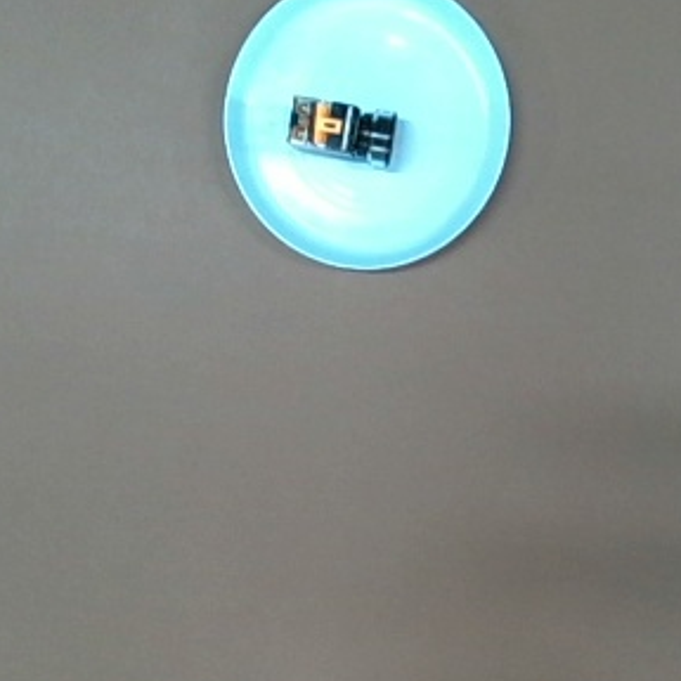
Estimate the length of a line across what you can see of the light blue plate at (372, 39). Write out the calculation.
Actual size ~ 18.4 cm
Edge pixels: (225, 120), (509, 120)
Size in pixels = 509 - 225 = 284 px
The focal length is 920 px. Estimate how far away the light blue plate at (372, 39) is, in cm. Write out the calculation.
Depth = focal length * actual size / size in pixels = 920 * 18.4 / 284 = 59.6 cm
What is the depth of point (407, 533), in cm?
65.8
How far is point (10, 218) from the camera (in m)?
0.63
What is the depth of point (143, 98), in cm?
60.9
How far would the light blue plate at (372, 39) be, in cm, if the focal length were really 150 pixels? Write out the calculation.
Depth = focal length * actual size / size in pixels = 150 * 18.4 / 284 = 9.7 cm
